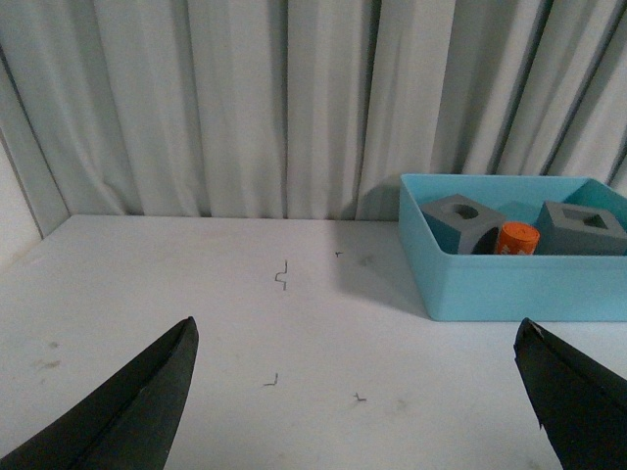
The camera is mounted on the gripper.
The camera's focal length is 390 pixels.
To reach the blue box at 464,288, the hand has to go right.
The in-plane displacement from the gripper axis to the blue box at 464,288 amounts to 16.4 centimetres to the right and 19.9 centimetres down.
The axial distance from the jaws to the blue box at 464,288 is 28.0 centimetres.
